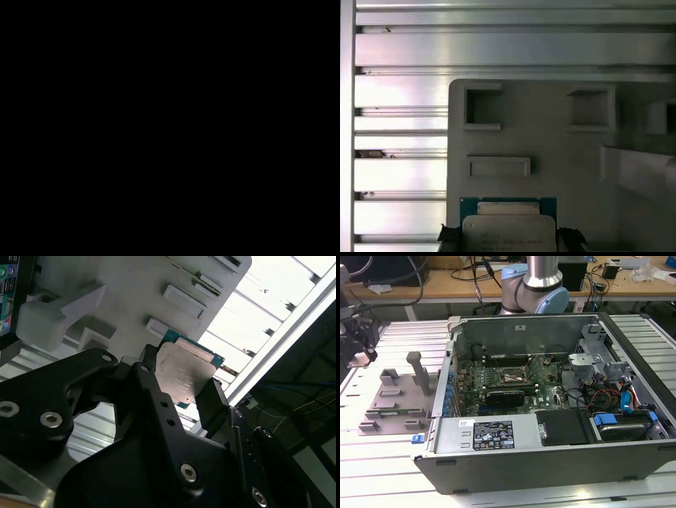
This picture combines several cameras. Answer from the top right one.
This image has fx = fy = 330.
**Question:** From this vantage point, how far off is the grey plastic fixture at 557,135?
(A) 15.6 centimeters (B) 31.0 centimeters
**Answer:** B

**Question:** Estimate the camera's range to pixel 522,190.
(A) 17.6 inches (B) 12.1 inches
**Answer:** B

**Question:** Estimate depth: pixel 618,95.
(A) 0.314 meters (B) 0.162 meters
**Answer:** A

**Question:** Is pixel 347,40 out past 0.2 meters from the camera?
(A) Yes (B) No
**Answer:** A

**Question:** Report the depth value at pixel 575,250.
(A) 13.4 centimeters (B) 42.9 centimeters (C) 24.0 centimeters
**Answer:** A

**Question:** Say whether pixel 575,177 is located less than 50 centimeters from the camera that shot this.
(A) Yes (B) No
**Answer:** A

